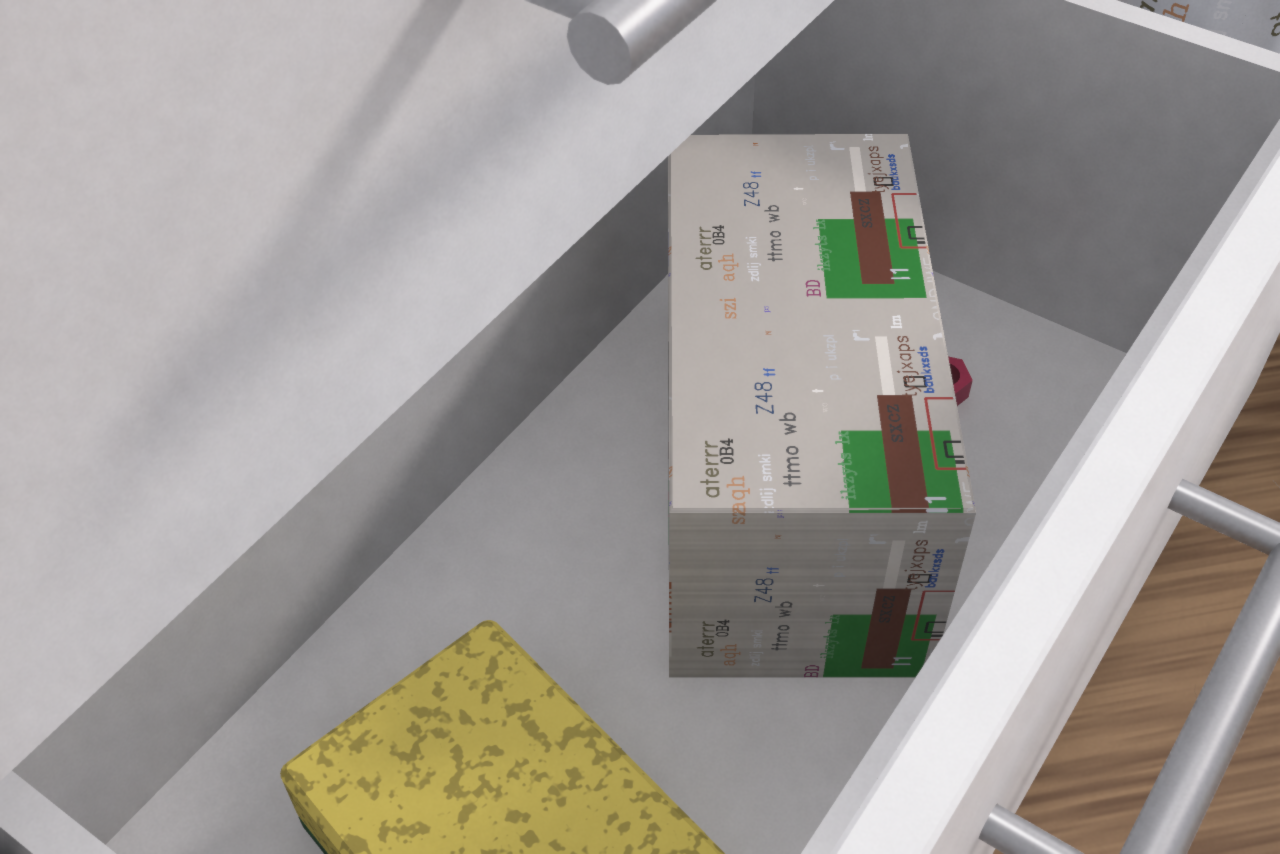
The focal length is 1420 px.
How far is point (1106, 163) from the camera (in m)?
0.43
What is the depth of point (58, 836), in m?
0.24
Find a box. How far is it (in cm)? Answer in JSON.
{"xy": [807, 412], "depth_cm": 35.2}
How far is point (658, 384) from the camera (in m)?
0.46
